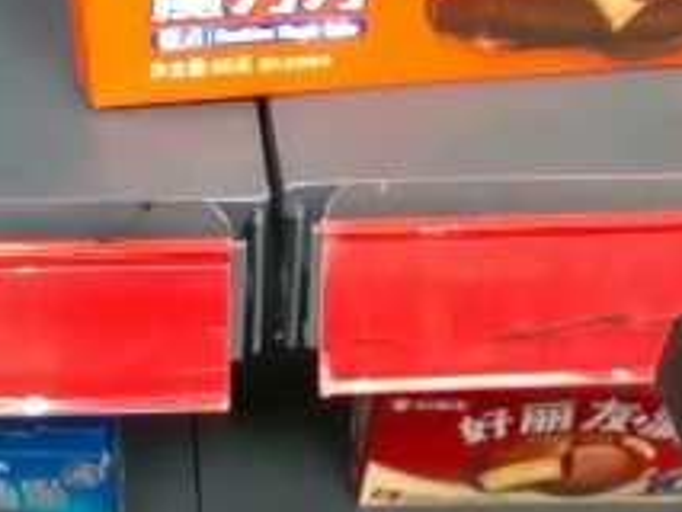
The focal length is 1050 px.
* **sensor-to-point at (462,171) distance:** 24.0 cm
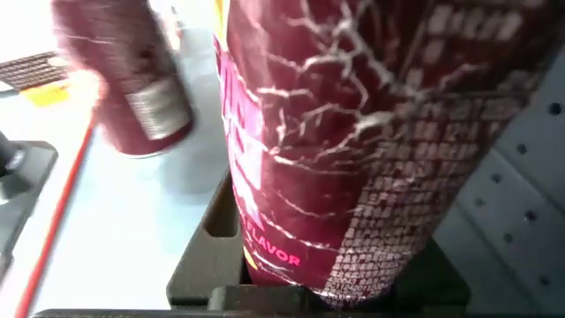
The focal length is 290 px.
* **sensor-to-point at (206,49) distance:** 39.9 cm
